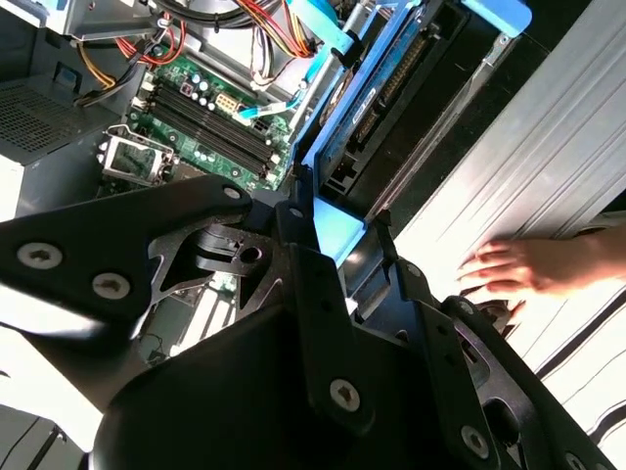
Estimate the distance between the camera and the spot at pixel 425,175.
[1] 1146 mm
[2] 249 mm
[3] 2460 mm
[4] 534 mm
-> 2
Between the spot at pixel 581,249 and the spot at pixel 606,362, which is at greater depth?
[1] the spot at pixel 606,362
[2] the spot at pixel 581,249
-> 1
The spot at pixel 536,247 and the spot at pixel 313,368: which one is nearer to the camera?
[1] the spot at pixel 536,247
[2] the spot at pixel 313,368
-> 2
